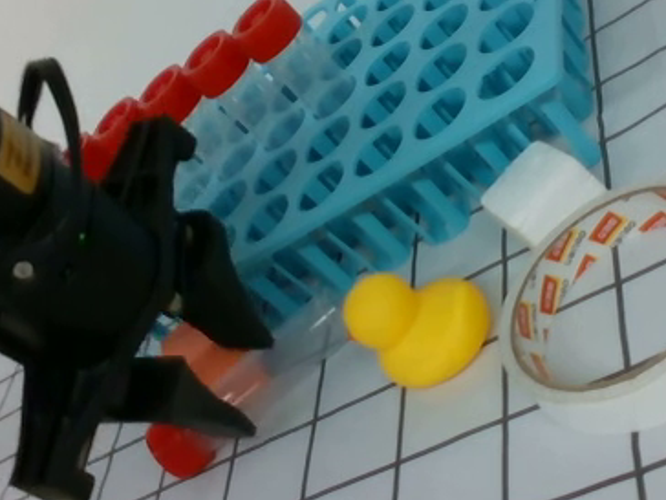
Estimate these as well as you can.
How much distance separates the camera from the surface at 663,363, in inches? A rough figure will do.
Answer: Somewhere near 12 in.
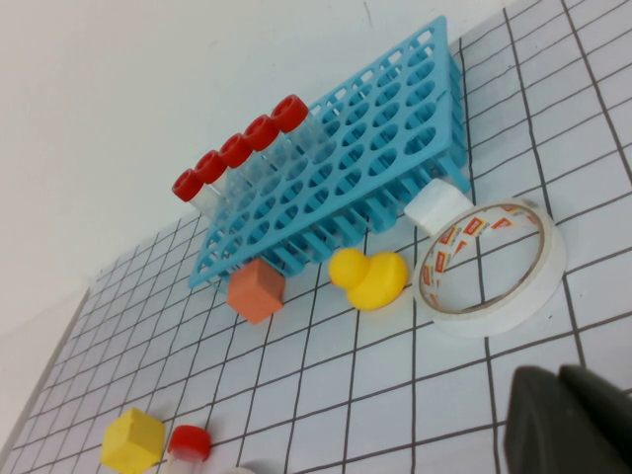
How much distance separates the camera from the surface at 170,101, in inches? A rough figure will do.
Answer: Somewhere near 26 in.
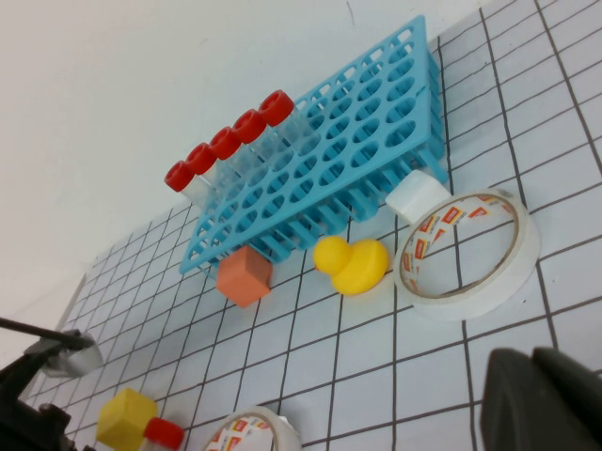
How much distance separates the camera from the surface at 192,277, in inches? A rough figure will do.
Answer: Somewhere near 22 in.
